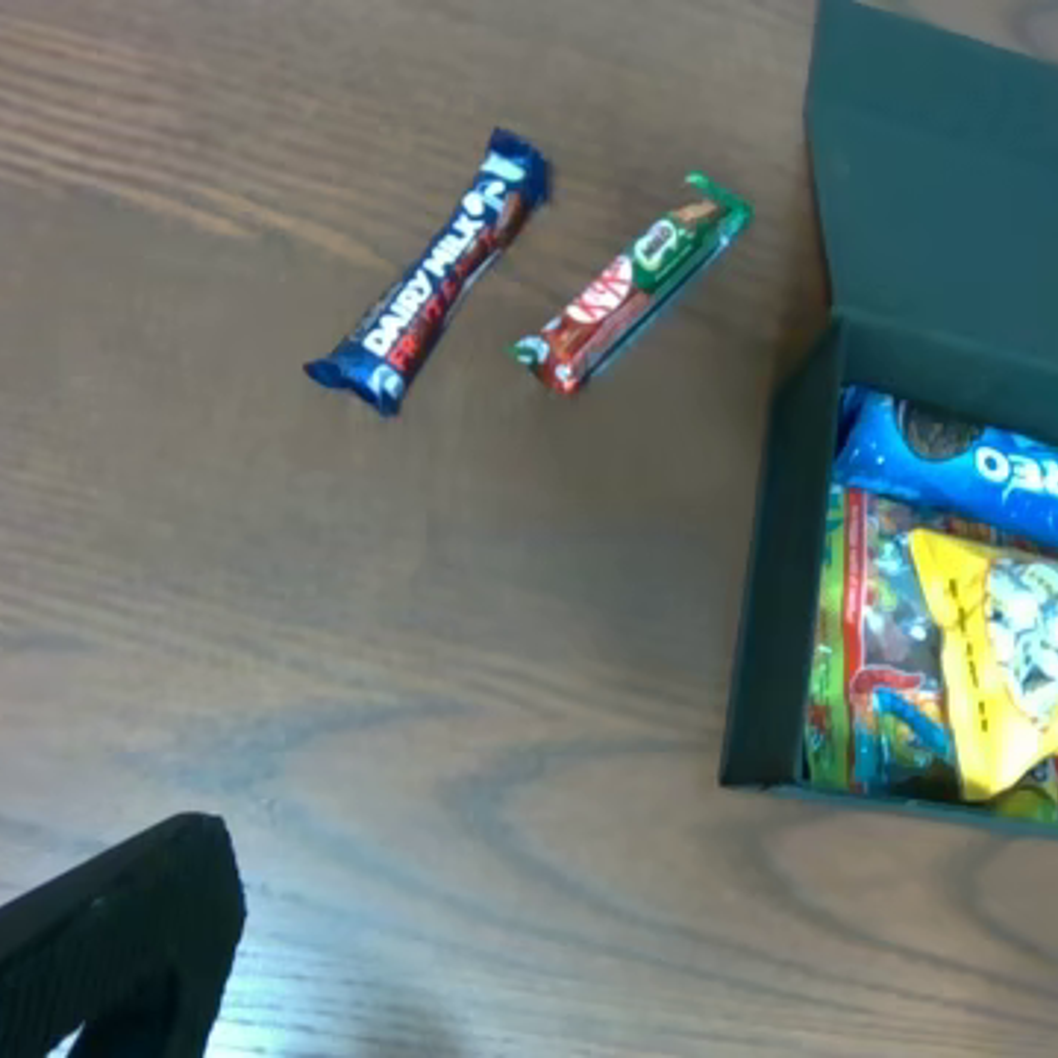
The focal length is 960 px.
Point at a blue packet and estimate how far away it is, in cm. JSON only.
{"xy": [944, 465], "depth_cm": 40.2}
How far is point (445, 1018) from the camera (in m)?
0.35
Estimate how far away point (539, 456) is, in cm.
41.3
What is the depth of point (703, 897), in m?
0.38
